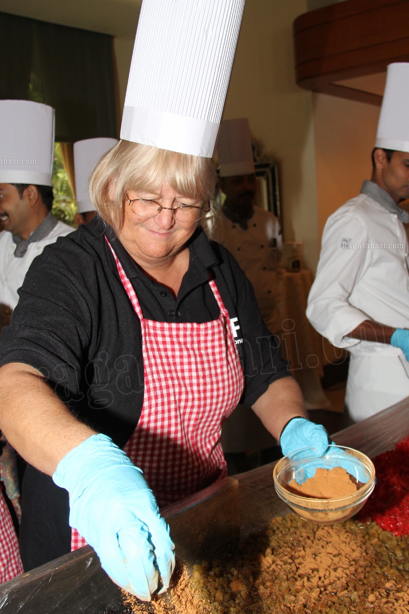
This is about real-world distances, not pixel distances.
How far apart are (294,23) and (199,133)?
132 inches

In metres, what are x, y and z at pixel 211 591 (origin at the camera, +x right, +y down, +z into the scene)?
(0.01, 0.51, 0.99)

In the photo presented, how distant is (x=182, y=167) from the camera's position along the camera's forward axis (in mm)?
1111

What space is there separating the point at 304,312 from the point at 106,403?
3.34m

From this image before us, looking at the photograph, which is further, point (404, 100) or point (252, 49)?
point (252, 49)

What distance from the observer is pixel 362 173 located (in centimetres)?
499

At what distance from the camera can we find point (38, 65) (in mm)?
5959

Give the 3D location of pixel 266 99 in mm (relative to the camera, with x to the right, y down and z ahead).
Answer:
(500, -1677, 4414)

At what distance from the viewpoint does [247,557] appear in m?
1.12

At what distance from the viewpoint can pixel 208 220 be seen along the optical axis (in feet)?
4.61

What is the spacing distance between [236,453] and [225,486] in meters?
2.22

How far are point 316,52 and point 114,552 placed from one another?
3.91 metres

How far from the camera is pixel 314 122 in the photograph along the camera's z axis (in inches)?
168

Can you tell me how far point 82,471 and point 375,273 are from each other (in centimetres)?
168

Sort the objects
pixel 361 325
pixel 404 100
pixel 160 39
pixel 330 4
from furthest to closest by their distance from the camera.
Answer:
1. pixel 330 4
2. pixel 404 100
3. pixel 361 325
4. pixel 160 39

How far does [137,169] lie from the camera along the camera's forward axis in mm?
1106

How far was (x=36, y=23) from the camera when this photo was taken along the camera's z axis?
5.93 m

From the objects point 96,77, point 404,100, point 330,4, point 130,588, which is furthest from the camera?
point 96,77

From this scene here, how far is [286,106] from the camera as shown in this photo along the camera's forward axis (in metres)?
4.33

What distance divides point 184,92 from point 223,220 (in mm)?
2747

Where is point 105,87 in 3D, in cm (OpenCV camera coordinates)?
(-117, -259, 652)

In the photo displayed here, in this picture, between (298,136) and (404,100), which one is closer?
(404,100)

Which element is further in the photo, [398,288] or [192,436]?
[398,288]
